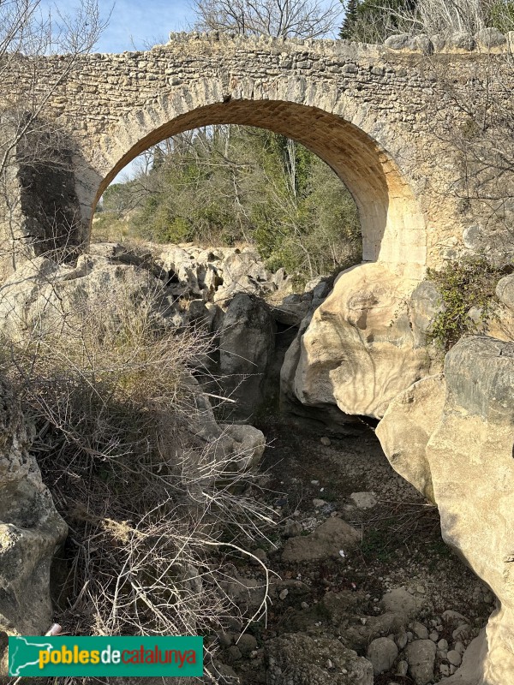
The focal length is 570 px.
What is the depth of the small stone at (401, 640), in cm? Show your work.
Endpoints: (401, 631), (401, 650)
Physical span ≈ 14.2 cm
Apparent span = 650 - 631 = 19 px
Distance from the camera = focal length × physical span / apparent span = 570 × 14.2 / 19 = 426.0 cm
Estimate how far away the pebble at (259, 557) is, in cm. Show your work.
Endpoints: (258, 547), (258, 566)
Physical span ≈ 16.8 cm
Apparent span = 566 - 547 = 19 px
Distance from the camera = focal length × physical span / apparent span = 570 × 16.8 / 19 = 504.0 cm
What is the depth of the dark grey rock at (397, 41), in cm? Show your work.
Endpoints: (384, 42), (407, 42)
Physical span ≈ 29.9 cm
Apparent span = 407 - 384 = 23 px
Distance from the camera = focal length × physical span / apparent span = 570 × 29.9 / 23 = 741.0 cm
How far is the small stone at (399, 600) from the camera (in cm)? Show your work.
Endpoints: (380, 603), (417, 603)
Physical span ≈ 30.1 cm
Apparent span = 417 - 380 = 37 px
Distance from the camera = focal length × physical span / apparent span = 570 × 30.1 / 37 = 463.7 cm
